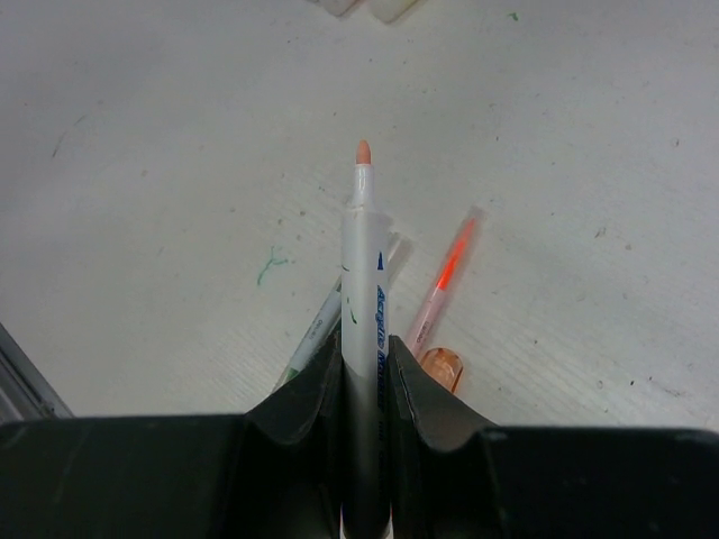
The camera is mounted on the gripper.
Question: Please tell me the depth of the pen seen at (365, 281) as seen from the camera. No need to be exact.
Answer: Its depth is about 12 centimeters.

Question: How far away does pixel (62, 325) sit from the point where this was shot? No need to be exact.
Answer: Approximately 30 centimeters.

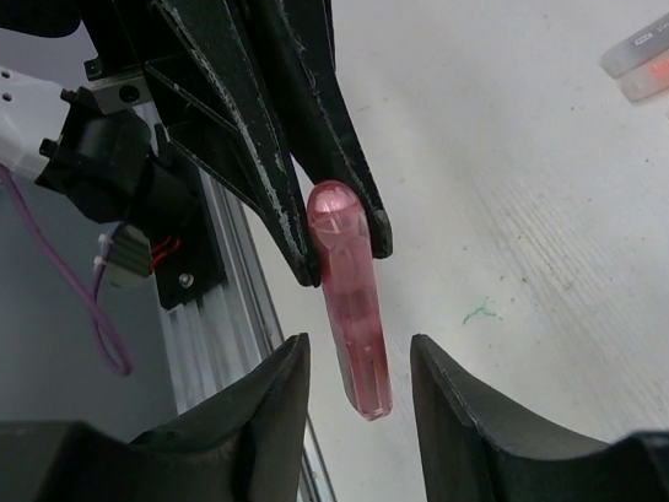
Question: Please tell me the depth of the highlighter seen at (356, 323) as seen from the camera. No need to be exact.
Answer: Its depth is about 12 centimeters.

Question: How far away does pixel (118, 195) sit from the point where this was shot? No need to be exact.
Answer: Approximately 40 centimeters.

